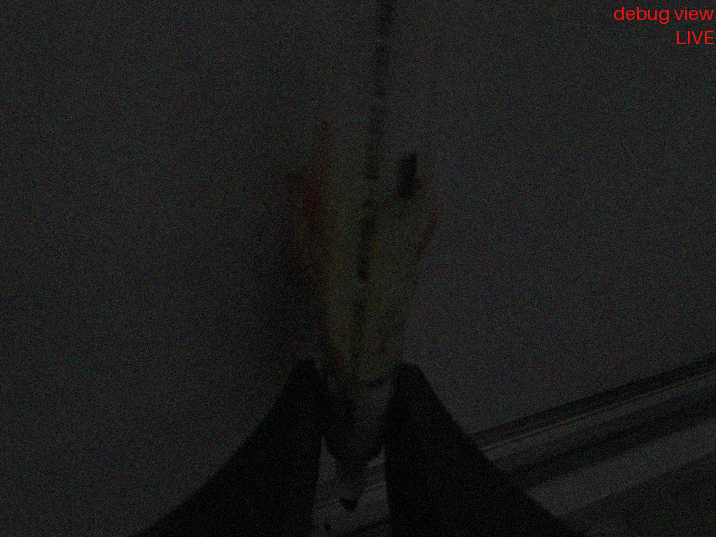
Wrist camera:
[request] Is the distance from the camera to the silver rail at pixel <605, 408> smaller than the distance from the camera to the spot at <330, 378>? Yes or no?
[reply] No
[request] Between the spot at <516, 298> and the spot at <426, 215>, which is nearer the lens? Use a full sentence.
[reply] Between the spot at <426, 215> and the spot at <516, 298>, the lens is nearest to the spot at <426, 215>.
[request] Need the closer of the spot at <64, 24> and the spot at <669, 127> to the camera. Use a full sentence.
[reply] In the depth comparison of the spot at <64, 24> and the spot at <669, 127>, the closer one is the spot at <64, 24>.
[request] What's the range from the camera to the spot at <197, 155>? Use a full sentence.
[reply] The camera is separated from the spot at <197, 155> by 94 millimetres.
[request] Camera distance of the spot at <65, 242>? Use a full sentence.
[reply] The estimated depth of the spot at <65, 242> from the camera is 94 millimetres.
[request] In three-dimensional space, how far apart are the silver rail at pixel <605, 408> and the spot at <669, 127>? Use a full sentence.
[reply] The spot at <669, 127> lies at a distance from the silver rail at pixel <605, 408> of about 93 millimetres.
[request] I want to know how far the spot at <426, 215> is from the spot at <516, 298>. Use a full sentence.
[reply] A straight line from the spot at <426, 215> to the spot at <516, 298> would be 67 millimetres long.
